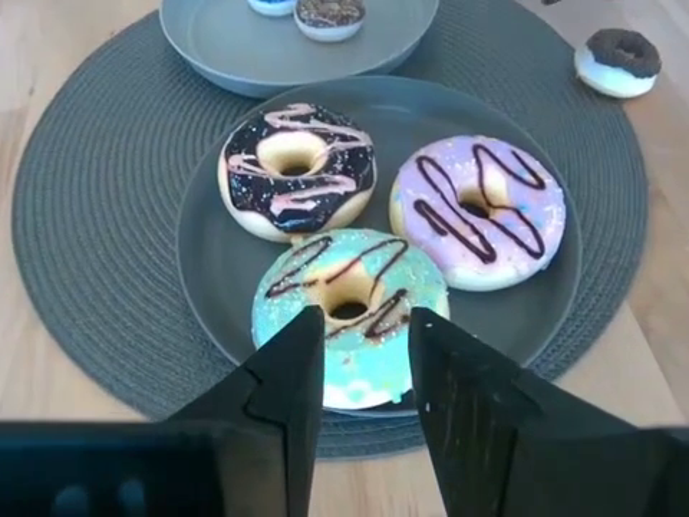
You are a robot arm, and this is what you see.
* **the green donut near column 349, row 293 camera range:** 20 cm
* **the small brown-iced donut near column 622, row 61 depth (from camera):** 29 cm
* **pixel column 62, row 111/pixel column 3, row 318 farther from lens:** pixel column 62, row 111
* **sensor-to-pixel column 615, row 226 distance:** 25 cm
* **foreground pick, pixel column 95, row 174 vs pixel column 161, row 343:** pixel column 161, row 343
